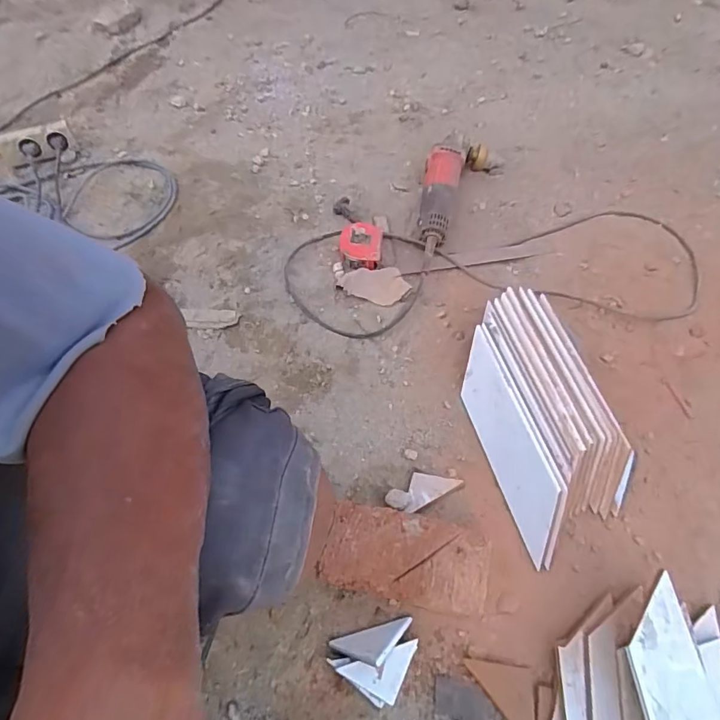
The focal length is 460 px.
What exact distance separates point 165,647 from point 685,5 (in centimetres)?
181.6

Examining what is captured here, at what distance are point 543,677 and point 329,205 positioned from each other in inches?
30.64

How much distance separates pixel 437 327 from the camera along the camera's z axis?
0.74 m

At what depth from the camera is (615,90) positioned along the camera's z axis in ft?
3.35

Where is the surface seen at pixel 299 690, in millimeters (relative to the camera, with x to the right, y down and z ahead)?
(-66, 360, 504)

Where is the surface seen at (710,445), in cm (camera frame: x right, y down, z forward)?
(49.2, 12.1, 64.9)

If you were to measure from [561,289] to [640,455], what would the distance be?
291 millimetres

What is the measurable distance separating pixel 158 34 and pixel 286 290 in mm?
1002

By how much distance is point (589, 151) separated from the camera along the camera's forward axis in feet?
3.05

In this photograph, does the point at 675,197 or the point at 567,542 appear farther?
the point at 675,197

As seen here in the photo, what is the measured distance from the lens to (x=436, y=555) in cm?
52.3

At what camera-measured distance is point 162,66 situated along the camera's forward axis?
118.4 cm

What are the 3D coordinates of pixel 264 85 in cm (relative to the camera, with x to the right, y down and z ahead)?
(-23.0, -66.2, 111.2)

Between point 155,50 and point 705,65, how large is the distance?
53.56 inches

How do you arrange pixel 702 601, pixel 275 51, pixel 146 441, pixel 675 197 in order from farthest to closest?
1. pixel 275 51
2. pixel 675 197
3. pixel 702 601
4. pixel 146 441

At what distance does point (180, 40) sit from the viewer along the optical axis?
124.6 centimetres

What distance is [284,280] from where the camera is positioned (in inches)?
30.83

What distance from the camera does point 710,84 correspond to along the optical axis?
1027 mm

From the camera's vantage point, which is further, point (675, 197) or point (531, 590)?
point (675, 197)

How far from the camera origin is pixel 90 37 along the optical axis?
1.28 metres

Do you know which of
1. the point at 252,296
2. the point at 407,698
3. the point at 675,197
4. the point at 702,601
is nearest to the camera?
the point at 407,698

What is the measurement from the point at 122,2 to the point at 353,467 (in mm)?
1517

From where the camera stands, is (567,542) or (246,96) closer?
(567,542)
